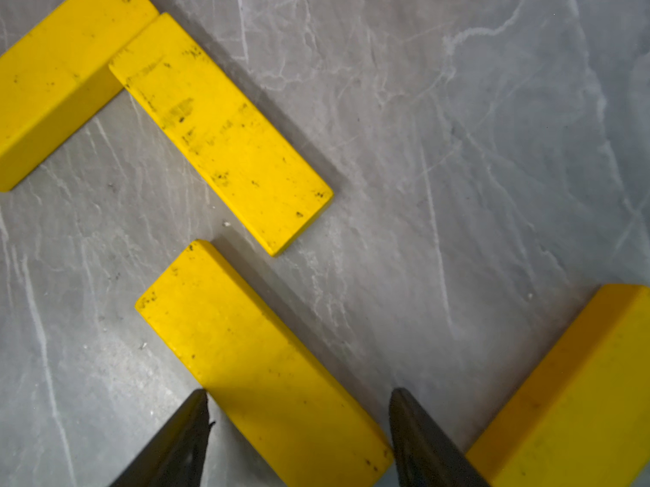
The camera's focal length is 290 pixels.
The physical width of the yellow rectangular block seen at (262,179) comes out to 28 millimeters.
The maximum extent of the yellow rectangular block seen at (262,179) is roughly 90 millimeters.
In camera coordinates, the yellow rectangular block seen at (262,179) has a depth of 98 millimeters.
